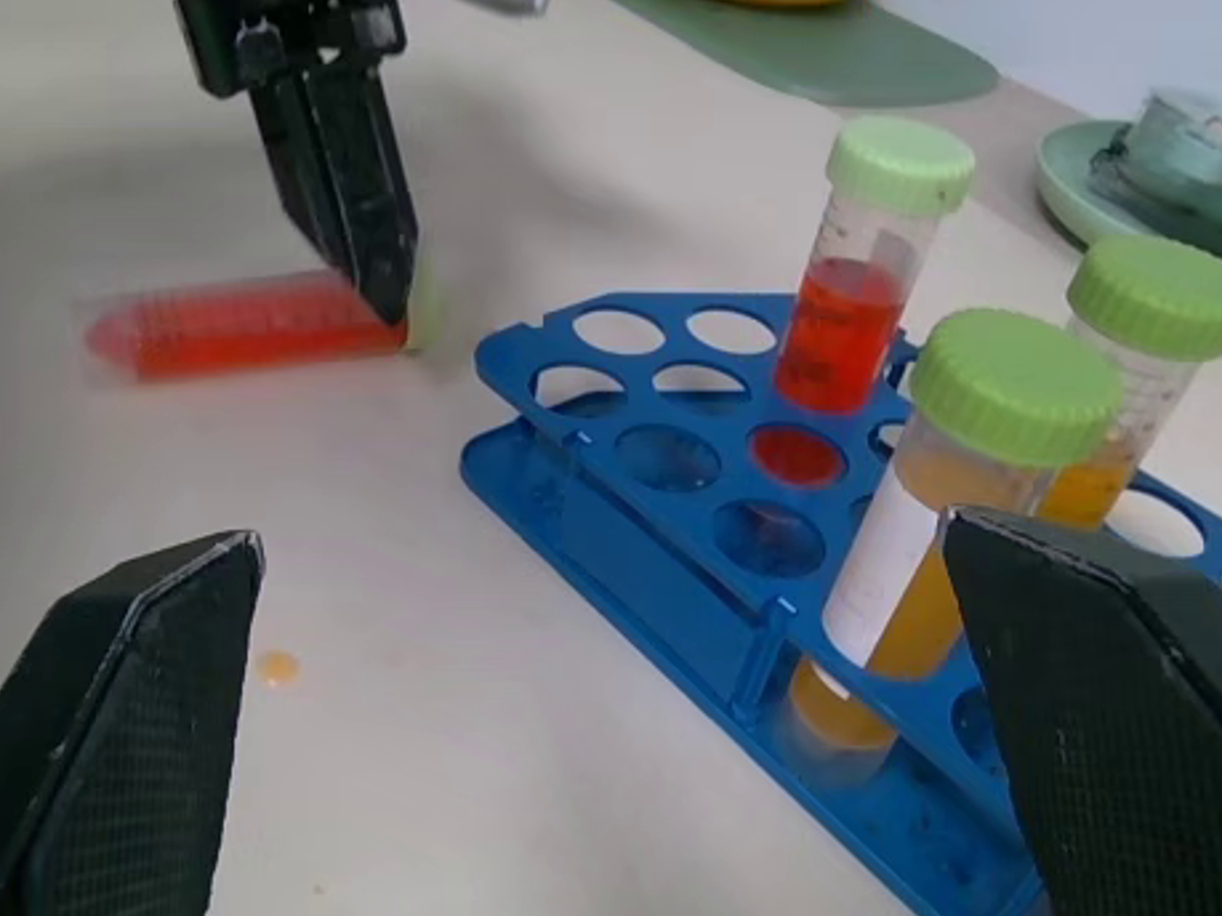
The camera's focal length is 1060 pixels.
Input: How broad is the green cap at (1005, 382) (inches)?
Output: It measures about 1.3 in.
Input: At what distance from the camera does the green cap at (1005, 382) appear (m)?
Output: About 0.181 m from the camera.
